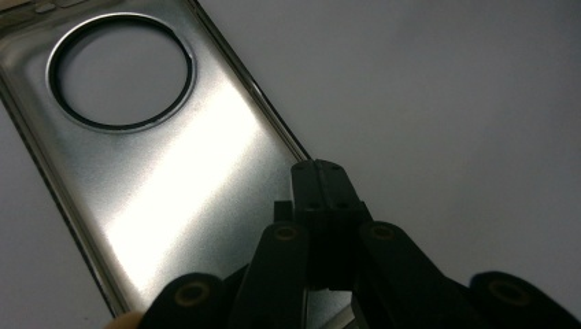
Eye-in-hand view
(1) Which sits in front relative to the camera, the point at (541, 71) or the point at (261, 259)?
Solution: The point at (261, 259).
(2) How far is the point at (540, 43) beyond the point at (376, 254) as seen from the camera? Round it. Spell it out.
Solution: Thirteen centimetres.
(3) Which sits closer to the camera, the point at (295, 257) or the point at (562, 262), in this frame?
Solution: The point at (295, 257).
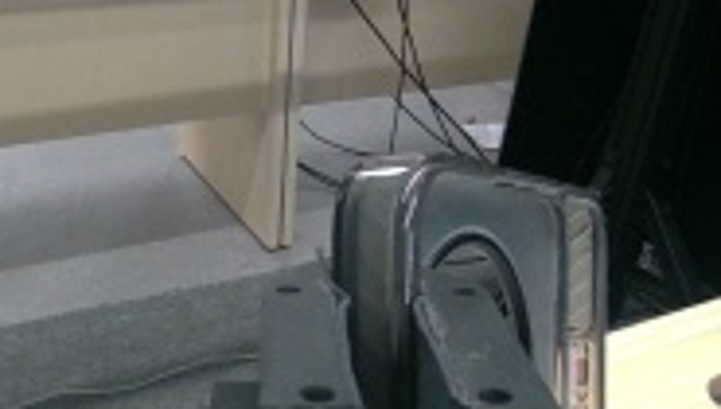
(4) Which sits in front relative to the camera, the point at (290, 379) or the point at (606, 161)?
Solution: The point at (290, 379).
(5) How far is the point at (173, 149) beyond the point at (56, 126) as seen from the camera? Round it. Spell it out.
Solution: Eighty centimetres.
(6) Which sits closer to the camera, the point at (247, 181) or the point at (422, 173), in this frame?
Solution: The point at (422, 173).
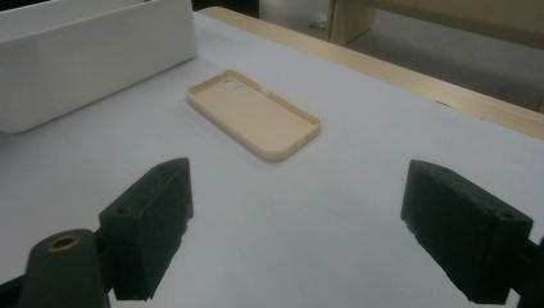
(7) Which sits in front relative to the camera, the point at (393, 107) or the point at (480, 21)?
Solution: The point at (393, 107).
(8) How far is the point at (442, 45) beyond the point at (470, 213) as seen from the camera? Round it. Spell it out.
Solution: One hundred ninety-two centimetres.
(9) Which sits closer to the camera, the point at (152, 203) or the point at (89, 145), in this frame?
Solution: The point at (152, 203).
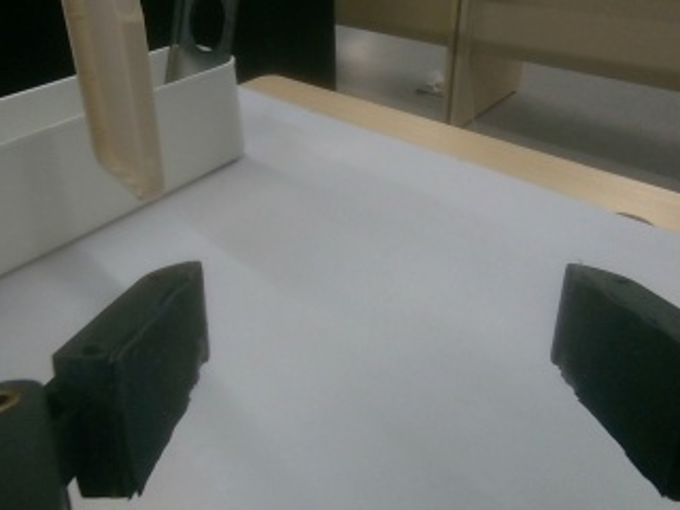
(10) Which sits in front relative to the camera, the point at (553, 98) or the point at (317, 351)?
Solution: The point at (317, 351).
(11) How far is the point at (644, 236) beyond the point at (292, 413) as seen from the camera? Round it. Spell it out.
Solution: Nine centimetres.
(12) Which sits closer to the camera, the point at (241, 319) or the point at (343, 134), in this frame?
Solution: The point at (241, 319).
